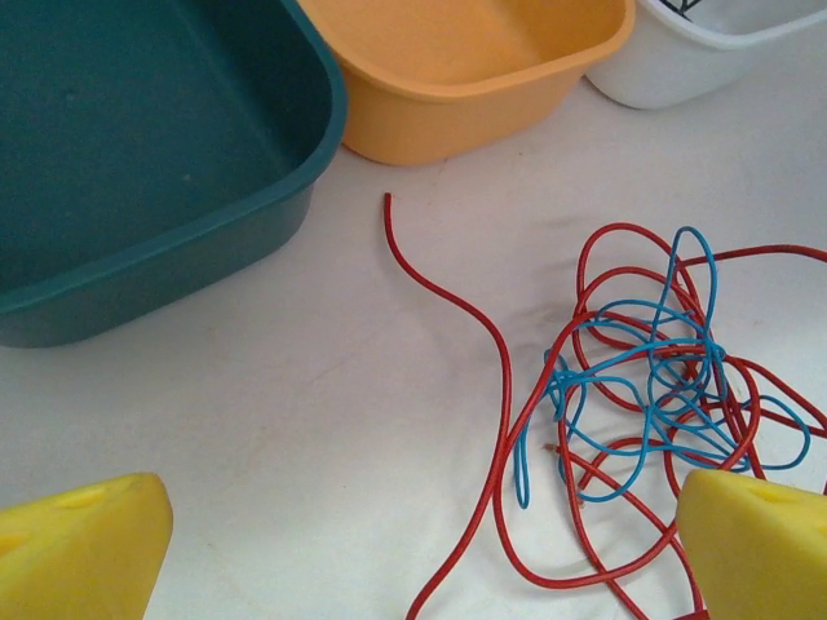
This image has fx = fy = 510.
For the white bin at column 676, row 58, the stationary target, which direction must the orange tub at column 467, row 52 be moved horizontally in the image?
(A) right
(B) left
(A) right
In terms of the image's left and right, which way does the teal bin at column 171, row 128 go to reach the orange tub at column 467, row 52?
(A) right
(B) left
(A) right
